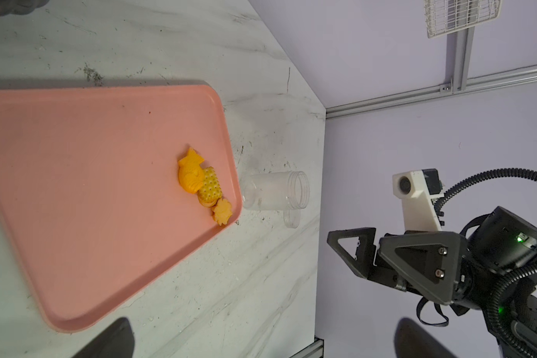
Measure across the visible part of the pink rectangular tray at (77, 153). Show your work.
Physical span: about 30.6 cm
Edges: (2, 225), (225, 125)
Apparent span = sqrt((225 - 2)^2 + (225 - 125)^2) = 244 px
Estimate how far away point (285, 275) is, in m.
0.64
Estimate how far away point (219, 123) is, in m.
0.45
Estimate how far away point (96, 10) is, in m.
0.29
